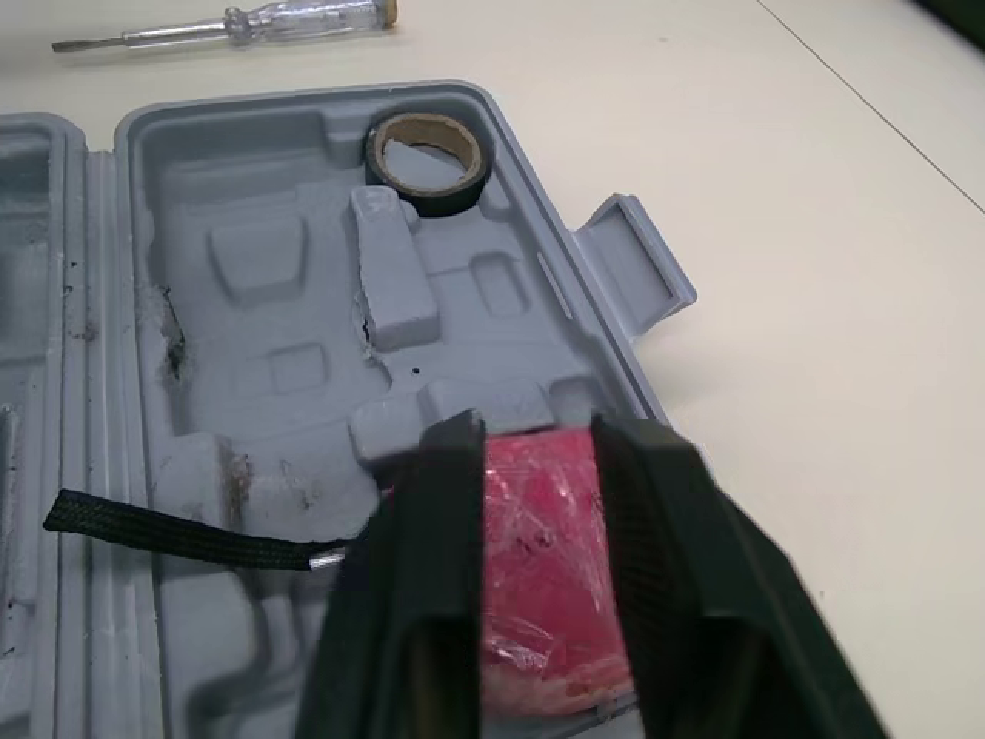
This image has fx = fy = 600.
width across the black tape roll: 39 mm
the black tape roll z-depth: 207 mm
